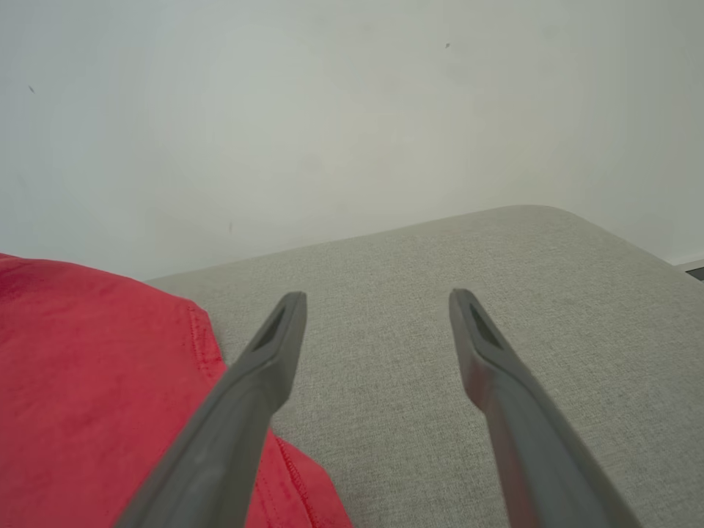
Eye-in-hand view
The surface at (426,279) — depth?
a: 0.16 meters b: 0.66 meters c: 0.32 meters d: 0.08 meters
c: 0.32 meters

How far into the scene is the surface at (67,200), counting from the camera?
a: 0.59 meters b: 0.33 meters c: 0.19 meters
a: 0.59 meters

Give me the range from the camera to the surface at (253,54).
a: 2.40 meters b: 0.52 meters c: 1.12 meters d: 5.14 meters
b: 0.52 meters

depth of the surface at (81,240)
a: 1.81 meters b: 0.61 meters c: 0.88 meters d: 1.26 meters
b: 0.61 meters

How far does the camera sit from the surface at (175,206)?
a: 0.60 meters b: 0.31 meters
a: 0.60 meters

